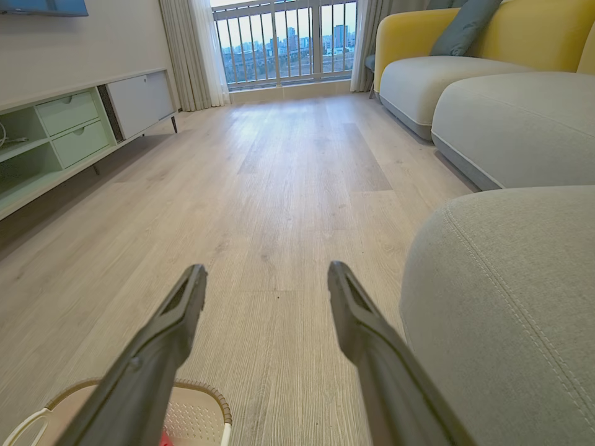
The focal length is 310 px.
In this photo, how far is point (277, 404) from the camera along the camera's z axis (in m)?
0.59

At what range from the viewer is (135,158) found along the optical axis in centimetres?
210.0

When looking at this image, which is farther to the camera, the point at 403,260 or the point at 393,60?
the point at 393,60

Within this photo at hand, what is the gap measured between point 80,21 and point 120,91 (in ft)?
2.25

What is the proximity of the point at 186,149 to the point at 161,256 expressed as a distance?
1.33 metres

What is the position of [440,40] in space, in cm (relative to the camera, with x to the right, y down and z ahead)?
(109.5, -140.6, 247.9)

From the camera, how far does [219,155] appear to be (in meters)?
1.98

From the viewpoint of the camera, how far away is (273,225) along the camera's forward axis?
116.0 cm

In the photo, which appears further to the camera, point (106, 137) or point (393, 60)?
point (393, 60)

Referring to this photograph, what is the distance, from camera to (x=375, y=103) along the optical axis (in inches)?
114.20

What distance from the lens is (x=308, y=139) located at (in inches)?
83.23

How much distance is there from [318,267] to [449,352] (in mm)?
558

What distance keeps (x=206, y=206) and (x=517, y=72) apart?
1.47 m

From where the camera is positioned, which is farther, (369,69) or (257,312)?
(369,69)

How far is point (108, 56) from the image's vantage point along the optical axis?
2197mm

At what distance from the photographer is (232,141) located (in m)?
2.22

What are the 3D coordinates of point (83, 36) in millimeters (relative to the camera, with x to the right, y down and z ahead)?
(-1447, -1278, 1930)

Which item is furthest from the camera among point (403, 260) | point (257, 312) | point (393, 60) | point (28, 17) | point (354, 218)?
point (393, 60)

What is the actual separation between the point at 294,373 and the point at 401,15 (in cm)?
288.7

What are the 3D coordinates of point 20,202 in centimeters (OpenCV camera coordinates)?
(-110.6, -8.1, 111.2)

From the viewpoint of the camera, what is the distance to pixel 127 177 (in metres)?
1.76

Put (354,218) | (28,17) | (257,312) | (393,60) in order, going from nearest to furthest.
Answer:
1. (257,312)
2. (354,218)
3. (28,17)
4. (393,60)

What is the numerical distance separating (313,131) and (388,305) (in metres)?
1.72
